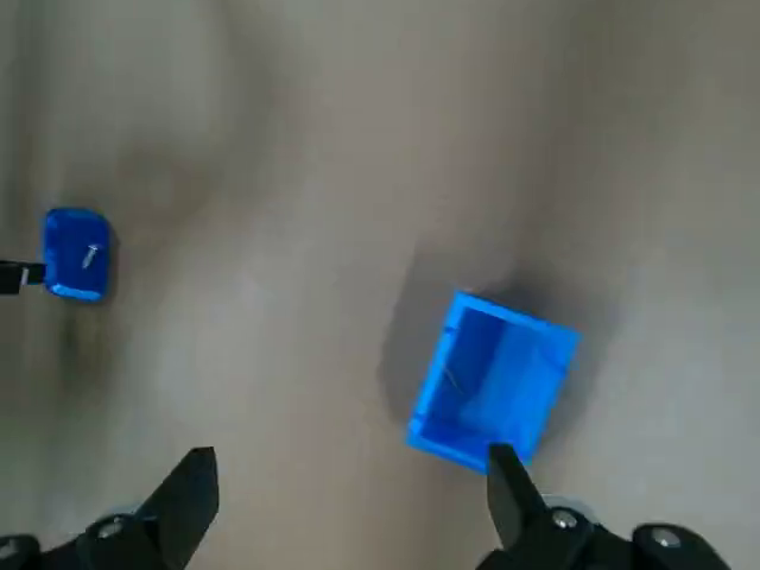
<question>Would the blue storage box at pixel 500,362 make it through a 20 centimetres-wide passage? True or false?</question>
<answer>True.</answer>
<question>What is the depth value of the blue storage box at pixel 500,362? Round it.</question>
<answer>49 centimetres.</answer>
